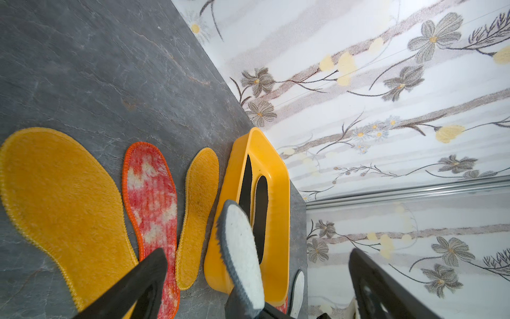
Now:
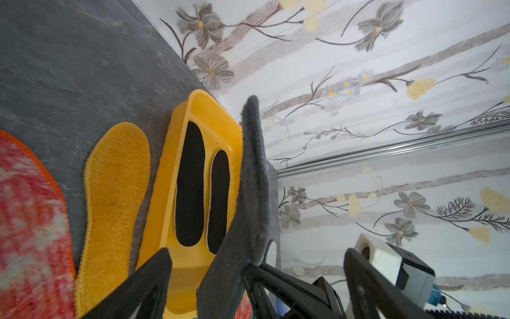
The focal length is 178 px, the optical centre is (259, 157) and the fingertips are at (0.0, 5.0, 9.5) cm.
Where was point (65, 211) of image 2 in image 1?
[176, 201]
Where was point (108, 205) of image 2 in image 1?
[196, 203]
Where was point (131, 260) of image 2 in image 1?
[203, 249]
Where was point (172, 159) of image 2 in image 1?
[237, 177]
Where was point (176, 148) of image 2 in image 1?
[241, 169]
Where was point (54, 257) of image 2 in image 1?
[168, 231]
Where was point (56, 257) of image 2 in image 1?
[169, 231]
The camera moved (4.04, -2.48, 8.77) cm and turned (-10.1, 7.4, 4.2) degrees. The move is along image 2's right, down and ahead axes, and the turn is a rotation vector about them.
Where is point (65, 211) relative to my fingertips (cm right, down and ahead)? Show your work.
Same point in image 1: (176, 201)
Lens distortion: small
With the camera's turn undone = (176, 201) rotated by (10.1, -7.4, -4.2) degrees = (152, 178)
Parallax in x = 152 - 65 = 87 px
Pixels from centre = 152 - 259 = -107 px
Depth = (focal length * move right - pixels from centre * move ahead) / parallax = (178 * 4.04 - (-107) * 8.77) / 87 = (719.12 - (-938.39)) / 87 = 1657.51 / 87 = 19.1 cm
Right of the camera ~ -20.9 cm
Down from the camera ~ 5.4 cm
Offset = (right, down, depth) - fingertips = (-20.9, 5.4, 19.1) - (0.0, 5.0, 9.5) = (-20.9, 0.4, 9.6) cm
Would closing now pinch that exact spot? no
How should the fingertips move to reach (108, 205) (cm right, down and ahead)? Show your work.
Same point in image 1: (196, 203)
Lens distortion: small
With the camera's turn undone = (196, 203) rotated by (10.1, -7.4, -4.2) degrees = (174, 178)
Parallax in x = 174 - 108 = 66 px
Pixels from centre = 174 - 259 = -85 px
Depth = (focal length * move right - pixels from centre * move ahead) / parallax = (178 * 4.04 - (-85) * 8.77) / 66 = (719.12 - (-745.45)) / 66 = 1464.57 / 66 = 22.2 cm
Right of the camera ~ -18.8 cm
Down from the camera ~ 5.6 cm
Offset = (right, down, depth) - fingertips = (-18.8, 5.6, 22.2) - (0.0, 5.0, 9.5) = (-18.8, 0.6, 12.7) cm
Would closing now pinch that exact spot? no
